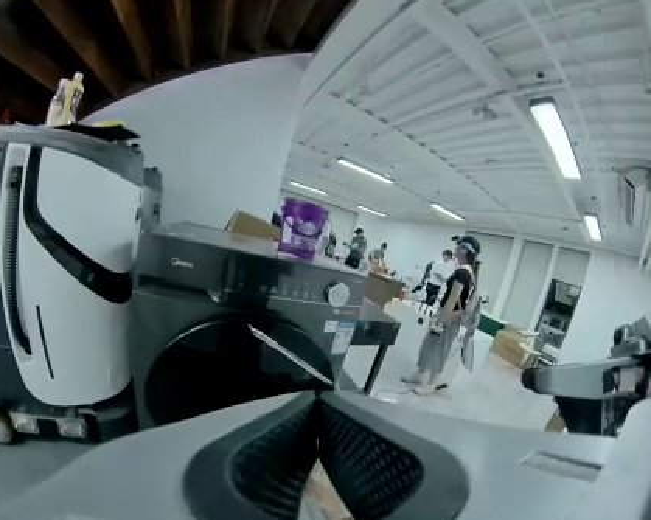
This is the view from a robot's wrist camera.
machine in frame: Y.
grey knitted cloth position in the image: Not found.
